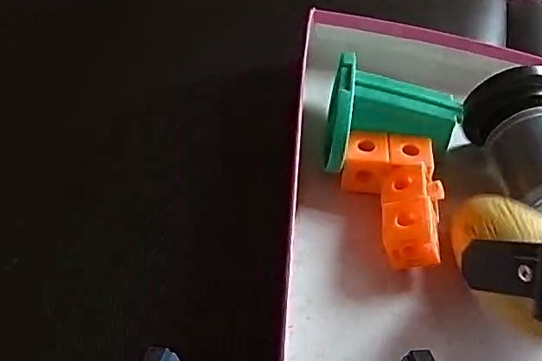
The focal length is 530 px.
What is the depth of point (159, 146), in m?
0.249
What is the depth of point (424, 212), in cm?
20.0
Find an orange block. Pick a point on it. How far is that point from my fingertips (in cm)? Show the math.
Where the fingertips would meet: at (284, 359), depth ≈ 13.1 cm
Orange block: at (369, 153), depth ≈ 22.3 cm
Ahead = object depth - fingertip depth = 22.3 - 13.1 = 9.2 cm
Right of the fingertips ≈ 3.6 cm
Down from the fingertips ≈ -6.4 cm
Straight-line distance = sqrt(ahead^2 + right^2 + down^2) = sqrt(9.2^2 + 3.6^2 + (-6.4)^2) = 11.8 cm
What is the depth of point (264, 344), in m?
0.192
